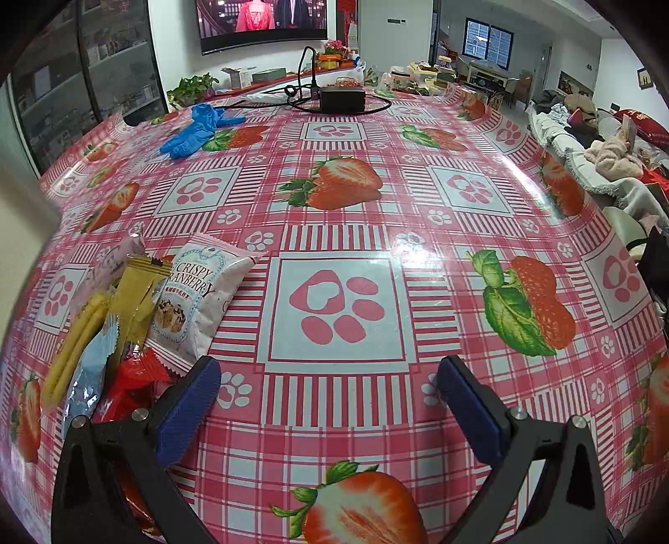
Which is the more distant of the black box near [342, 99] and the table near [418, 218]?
The black box is more distant.
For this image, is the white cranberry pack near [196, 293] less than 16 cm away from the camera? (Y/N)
Y.
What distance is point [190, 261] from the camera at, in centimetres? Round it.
Maybe 12 cm.
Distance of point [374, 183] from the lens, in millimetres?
Depth: 193 mm.
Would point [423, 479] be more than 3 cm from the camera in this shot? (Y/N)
Y.
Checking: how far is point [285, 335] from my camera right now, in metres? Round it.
I'd say 0.12 m.
